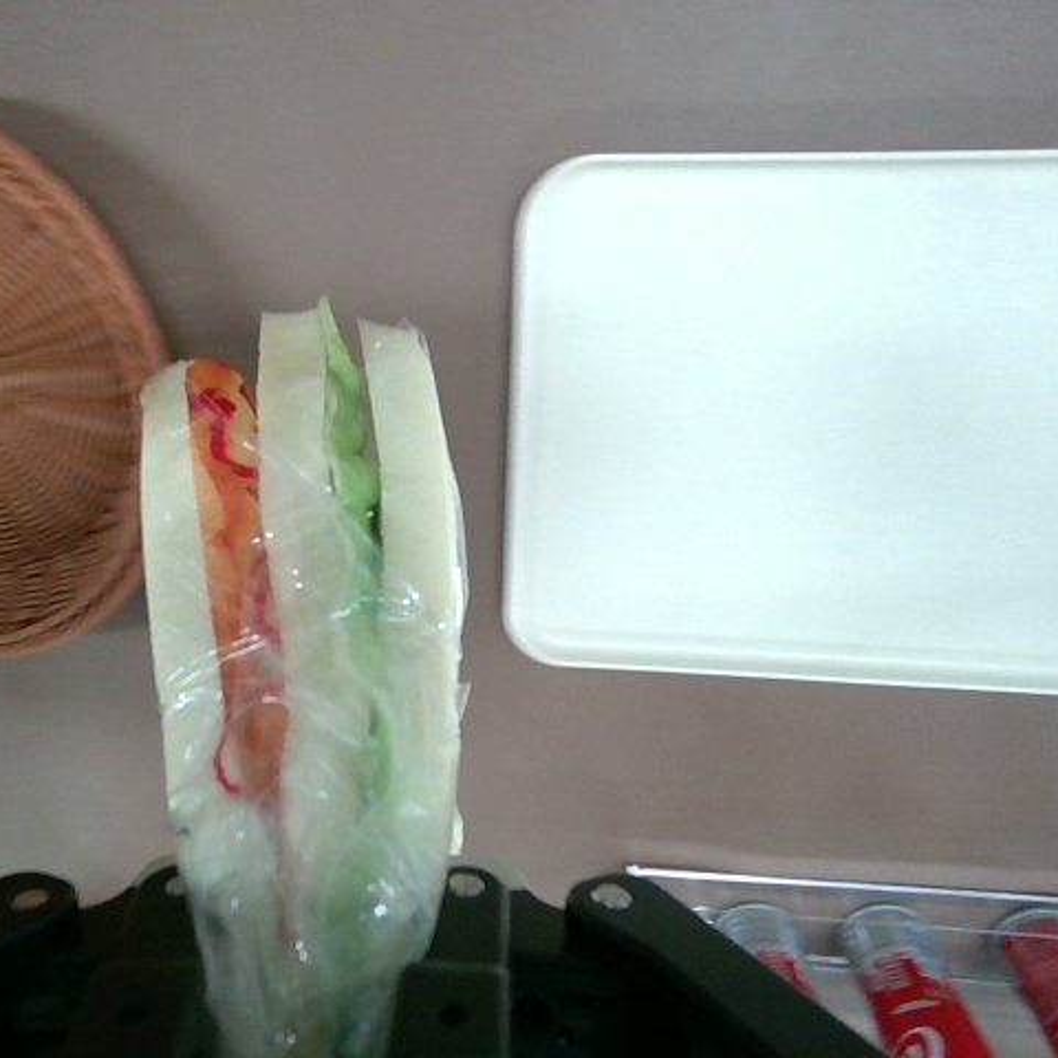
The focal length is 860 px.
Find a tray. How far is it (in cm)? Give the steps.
Position in the image: (810, 428)
Edges: (807, 155), (807, 677)
Apparent size = 677 - 155 = 522 px
Physical size ≈ 26.8 cm
Distance = focal length × physical size / apparent size = 860 × 26.8 / 522 = 44.2 cm
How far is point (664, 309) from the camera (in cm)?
40.6
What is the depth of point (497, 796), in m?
0.544
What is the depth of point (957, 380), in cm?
40.3
